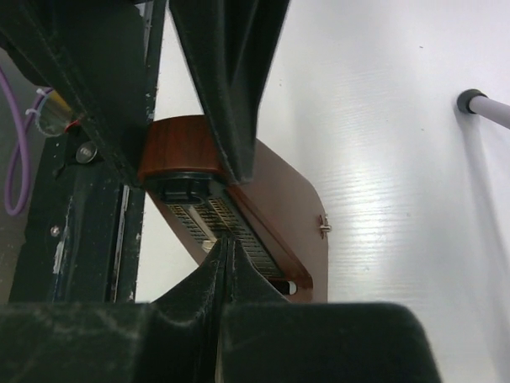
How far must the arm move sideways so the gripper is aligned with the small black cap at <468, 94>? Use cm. right by 20.5
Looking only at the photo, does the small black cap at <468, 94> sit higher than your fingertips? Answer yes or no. yes
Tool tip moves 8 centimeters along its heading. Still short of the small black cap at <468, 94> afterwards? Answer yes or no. yes
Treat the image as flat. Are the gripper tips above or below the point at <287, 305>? above
